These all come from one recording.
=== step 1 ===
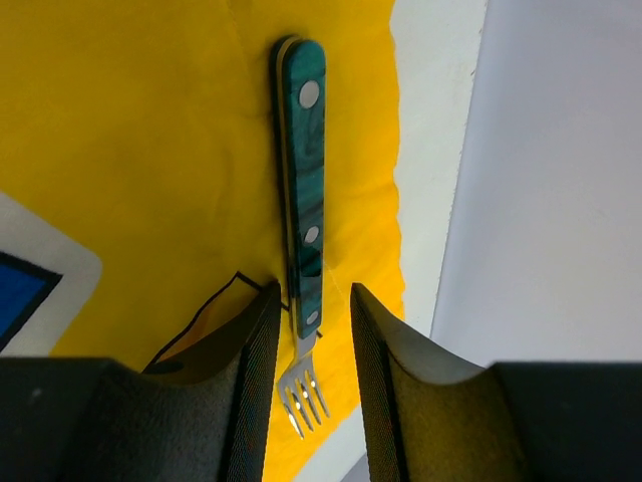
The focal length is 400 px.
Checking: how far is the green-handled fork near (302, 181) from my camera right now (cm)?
about 10.8 centimetres

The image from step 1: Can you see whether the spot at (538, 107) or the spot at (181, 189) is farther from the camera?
the spot at (538, 107)

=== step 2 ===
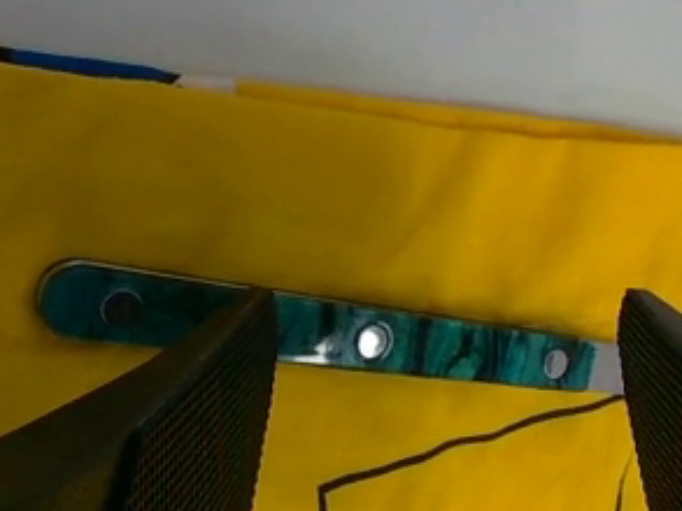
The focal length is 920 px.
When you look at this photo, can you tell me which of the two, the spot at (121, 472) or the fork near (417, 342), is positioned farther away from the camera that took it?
the fork near (417, 342)

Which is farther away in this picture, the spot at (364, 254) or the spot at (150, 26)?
the spot at (364, 254)

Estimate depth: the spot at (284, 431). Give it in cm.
about 17.0 centimetres

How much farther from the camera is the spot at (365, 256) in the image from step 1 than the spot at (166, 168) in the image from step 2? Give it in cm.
2.9 centimetres

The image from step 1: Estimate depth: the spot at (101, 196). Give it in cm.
about 7.2 centimetres

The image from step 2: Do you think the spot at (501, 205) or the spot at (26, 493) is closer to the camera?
the spot at (26, 493)

